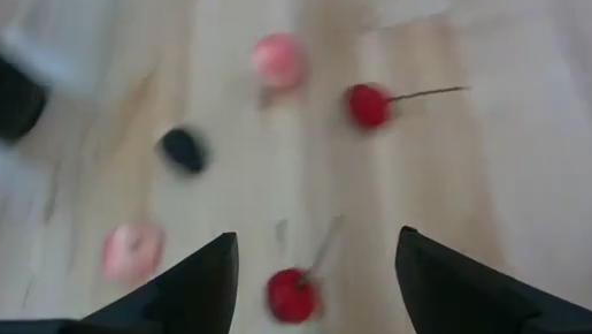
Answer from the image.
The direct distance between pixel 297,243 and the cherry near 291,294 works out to 1.2 inches.
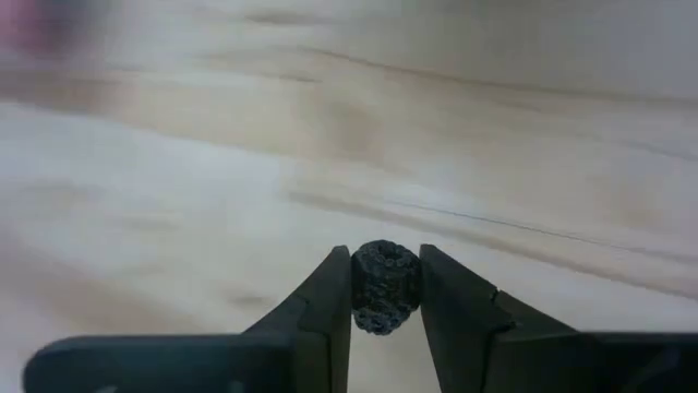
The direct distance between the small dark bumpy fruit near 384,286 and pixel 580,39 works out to 5.5 inches.
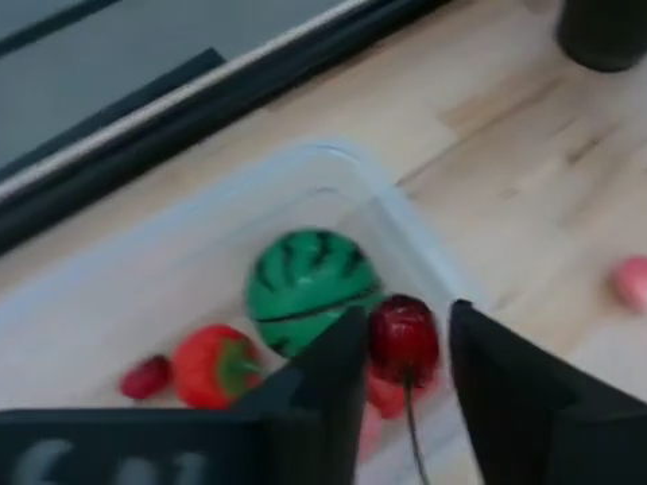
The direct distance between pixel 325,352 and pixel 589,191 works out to 9.8 inches.
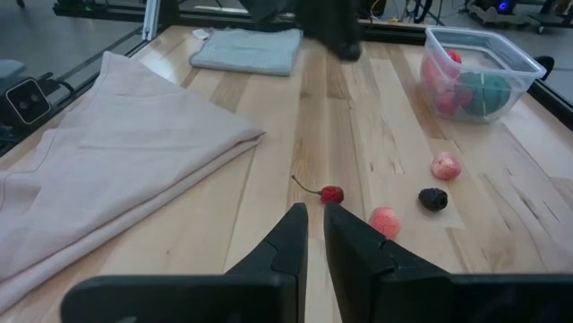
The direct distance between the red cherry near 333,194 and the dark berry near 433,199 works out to 3.8 inches.
